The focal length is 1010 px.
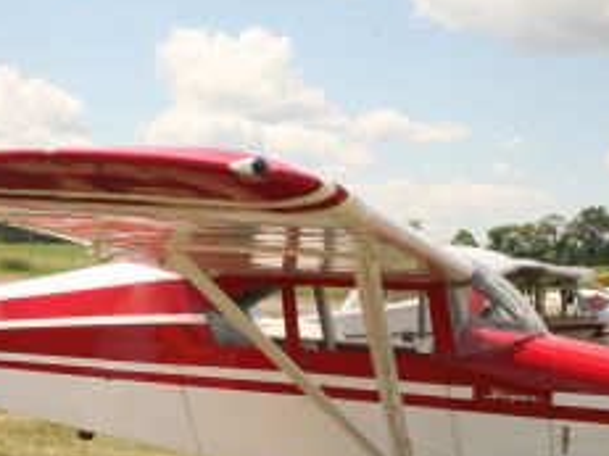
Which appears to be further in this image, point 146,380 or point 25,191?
point 146,380

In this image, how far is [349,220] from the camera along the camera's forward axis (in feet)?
13.0

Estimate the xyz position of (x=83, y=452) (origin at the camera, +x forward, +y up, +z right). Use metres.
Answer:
(9.99, -2.28, -2.25)

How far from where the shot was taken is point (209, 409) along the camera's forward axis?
22.3 ft

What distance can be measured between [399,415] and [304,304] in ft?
3.27

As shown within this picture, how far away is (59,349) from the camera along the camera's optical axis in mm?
7072

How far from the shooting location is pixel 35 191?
11.6ft

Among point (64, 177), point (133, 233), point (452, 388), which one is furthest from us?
point (452, 388)

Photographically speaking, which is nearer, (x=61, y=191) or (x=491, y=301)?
(x=61, y=191)

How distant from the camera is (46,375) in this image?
23.4 ft

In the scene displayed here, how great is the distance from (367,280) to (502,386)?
177 centimetres

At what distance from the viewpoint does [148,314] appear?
6.90m

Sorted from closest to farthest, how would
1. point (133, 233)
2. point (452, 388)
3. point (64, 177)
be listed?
point (64, 177), point (133, 233), point (452, 388)

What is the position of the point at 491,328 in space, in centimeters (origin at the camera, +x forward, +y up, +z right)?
(672, -65, 119)

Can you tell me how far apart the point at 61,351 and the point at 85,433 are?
683 mm

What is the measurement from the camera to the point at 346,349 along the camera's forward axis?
6614 mm

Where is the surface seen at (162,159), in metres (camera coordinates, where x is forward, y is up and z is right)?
(3.31, 0.23, -0.48)

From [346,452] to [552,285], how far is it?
10653 millimetres

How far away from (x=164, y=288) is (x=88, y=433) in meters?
1.32

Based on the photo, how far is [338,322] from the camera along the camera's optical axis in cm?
709

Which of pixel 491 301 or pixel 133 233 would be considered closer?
pixel 133 233

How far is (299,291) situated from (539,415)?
1659mm

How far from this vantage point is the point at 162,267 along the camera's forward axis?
6.50 metres
